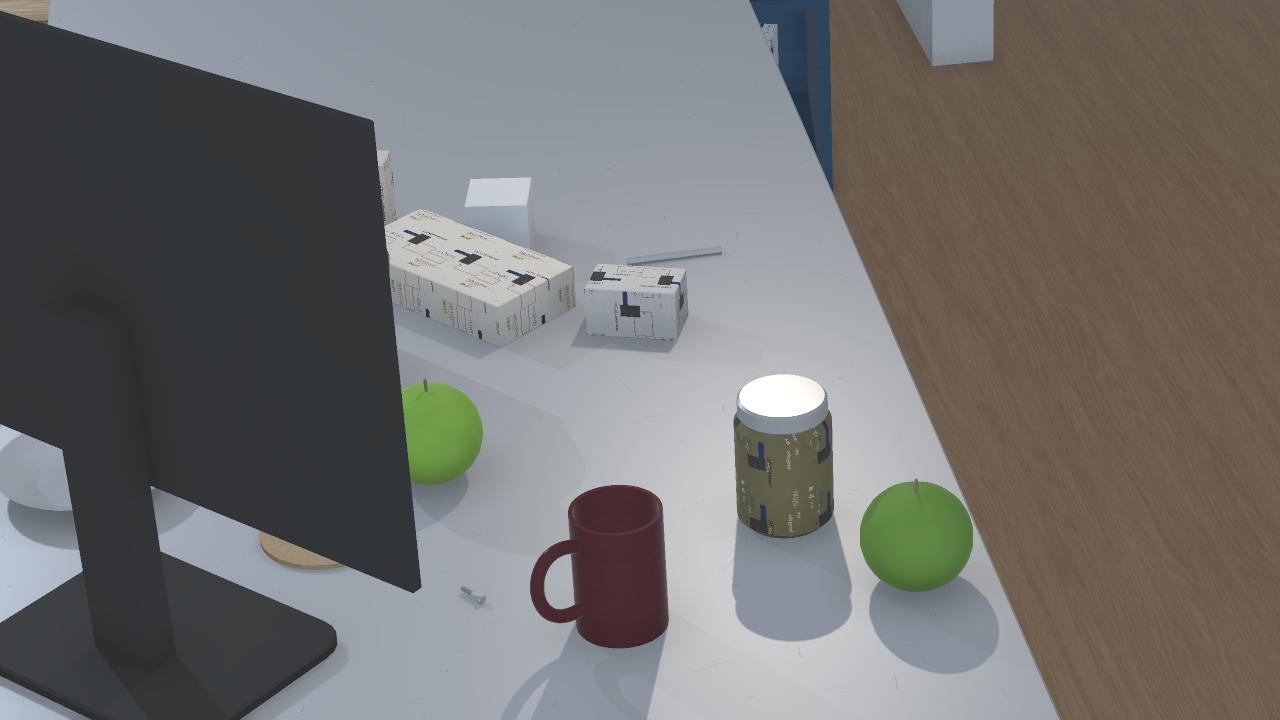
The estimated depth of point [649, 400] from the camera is 235cm.
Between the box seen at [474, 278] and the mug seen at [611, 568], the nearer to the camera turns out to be the mug.
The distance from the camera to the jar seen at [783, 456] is 212cm.
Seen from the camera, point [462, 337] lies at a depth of 246cm.
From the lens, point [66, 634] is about 208cm away.
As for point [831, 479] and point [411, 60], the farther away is point [411, 60].
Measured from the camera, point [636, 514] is 207cm away.
